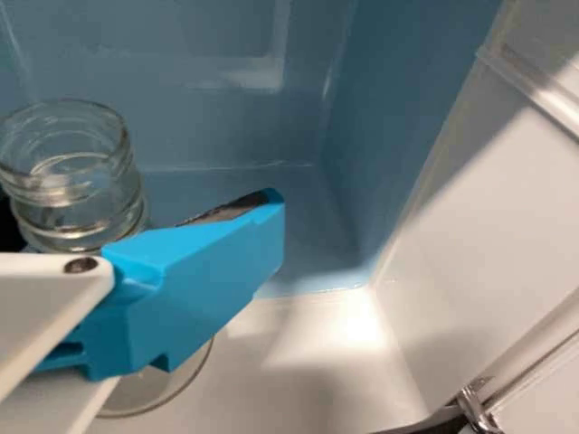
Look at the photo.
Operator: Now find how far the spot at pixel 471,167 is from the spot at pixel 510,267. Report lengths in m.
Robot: 0.042 m
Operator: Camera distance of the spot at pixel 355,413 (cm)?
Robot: 21.5 cm
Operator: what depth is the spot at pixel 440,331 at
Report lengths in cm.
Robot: 20.0 cm
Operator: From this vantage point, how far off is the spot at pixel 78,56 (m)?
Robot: 0.229 m
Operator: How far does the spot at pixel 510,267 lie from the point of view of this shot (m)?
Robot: 0.157 m
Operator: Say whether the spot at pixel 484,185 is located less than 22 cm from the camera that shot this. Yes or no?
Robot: yes
